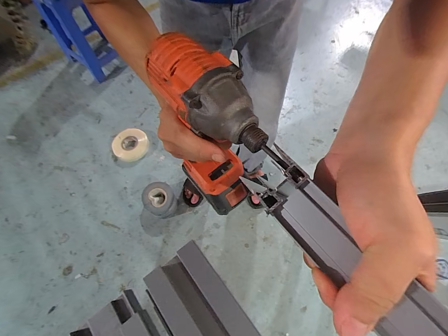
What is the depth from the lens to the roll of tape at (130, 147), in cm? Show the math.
Opposite edges: (111, 145), (149, 145)
Real size parallel to the image plane ~ 21.2 cm
Apparent size = 149 - 111 = 38 px
Focal length ~ 230 px
Depth = focal length * real size / apparent size = 230 * 21.2 / 38 = 128.3 cm
